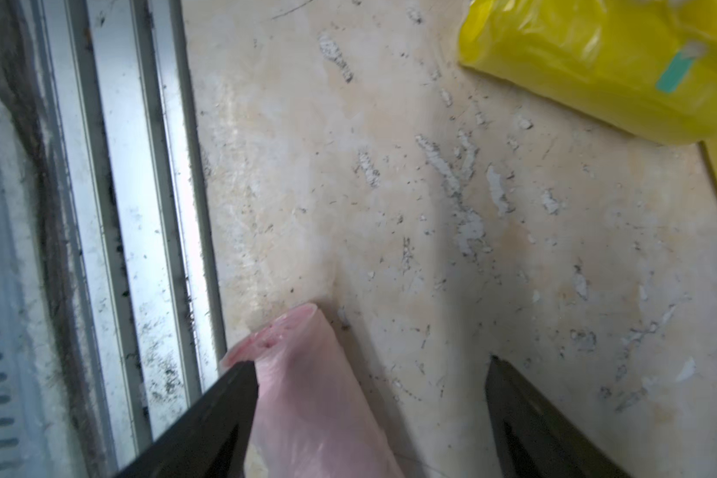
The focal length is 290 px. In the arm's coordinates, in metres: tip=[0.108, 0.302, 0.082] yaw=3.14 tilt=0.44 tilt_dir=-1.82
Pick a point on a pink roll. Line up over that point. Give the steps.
Pink roll: at (318, 408)
Spot straight below the gripper: (350, 300)
Offset right in the picture ~ -0.017 m
Offset up in the picture ~ -0.035 m
Picture right, in the arm's axes = (cos(yaw), sin(yaw)) = (cos(3.14), sin(3.14)) = (-1.000, 0.002)
Picture up, in the arm's axes = (-sin(yaw), cos(yaw)) = (-0.002, -1.000)
Move = offset right * picture right + offset up * picture up = -0.017 * (-1.000, 0.002) + (-0.035) * (-0.002, -1.000) = (0.017, 0.035) m
Target = tip + move = (0.108, 0.302) + (0.017, 0.035) = (0.125, 0.337) m
Length of the move = sqrt(0.017**2 + 0.035**2) = 0.039 m
Lined up to begin with (within 0.02 m)? 0.039 >= 0.02, so no
